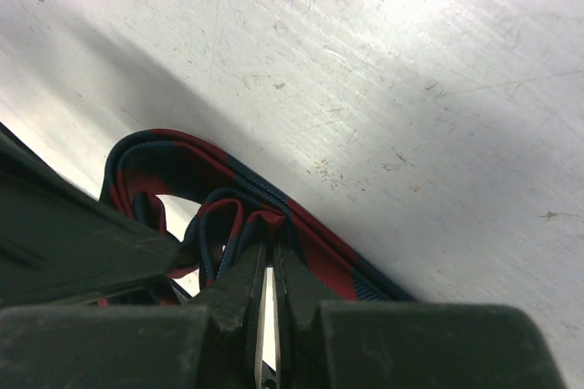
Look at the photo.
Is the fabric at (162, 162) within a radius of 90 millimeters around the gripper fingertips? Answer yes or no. Yes.
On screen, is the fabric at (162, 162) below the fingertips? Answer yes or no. No.
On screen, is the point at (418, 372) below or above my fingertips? Below.
